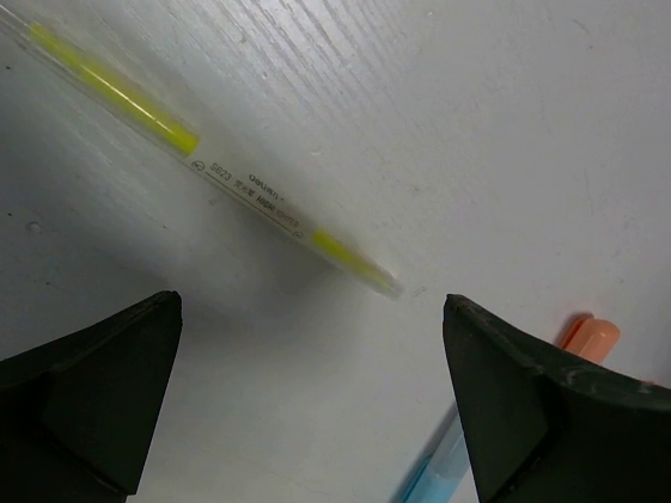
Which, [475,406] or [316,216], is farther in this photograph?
[316,216]

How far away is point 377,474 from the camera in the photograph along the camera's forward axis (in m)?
0.260

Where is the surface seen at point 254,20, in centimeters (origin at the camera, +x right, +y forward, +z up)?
(-2.2, 12.6, 6.3)

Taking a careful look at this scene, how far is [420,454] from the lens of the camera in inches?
10.53

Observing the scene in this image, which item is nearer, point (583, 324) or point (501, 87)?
point (501, 87)

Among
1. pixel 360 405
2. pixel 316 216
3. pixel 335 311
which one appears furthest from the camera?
pixel 360 405

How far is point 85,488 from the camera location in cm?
9.2

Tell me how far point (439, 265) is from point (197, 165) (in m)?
0.109

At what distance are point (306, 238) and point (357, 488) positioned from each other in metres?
0.166

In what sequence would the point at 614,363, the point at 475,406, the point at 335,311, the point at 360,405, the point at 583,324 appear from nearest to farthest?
the point at 475,406
the point at 335,311
the point at 360,405
the point at 583,324
the point at 614,363

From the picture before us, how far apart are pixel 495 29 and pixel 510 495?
0.458 feet

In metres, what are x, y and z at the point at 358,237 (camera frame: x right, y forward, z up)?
(0.008, 0.176, 0.005)

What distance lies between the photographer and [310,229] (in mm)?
165

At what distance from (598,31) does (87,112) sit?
6.97 inches

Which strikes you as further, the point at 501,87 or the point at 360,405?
the point at 360,405

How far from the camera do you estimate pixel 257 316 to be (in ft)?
0.573

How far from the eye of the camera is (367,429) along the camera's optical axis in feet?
0.773

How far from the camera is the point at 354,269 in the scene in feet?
0.596

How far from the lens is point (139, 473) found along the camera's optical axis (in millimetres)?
118

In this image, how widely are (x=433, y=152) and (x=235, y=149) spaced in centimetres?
7.2

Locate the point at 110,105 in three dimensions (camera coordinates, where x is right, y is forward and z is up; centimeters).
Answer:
(-5.9, 12.2, 3.8)

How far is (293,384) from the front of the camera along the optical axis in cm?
20.0
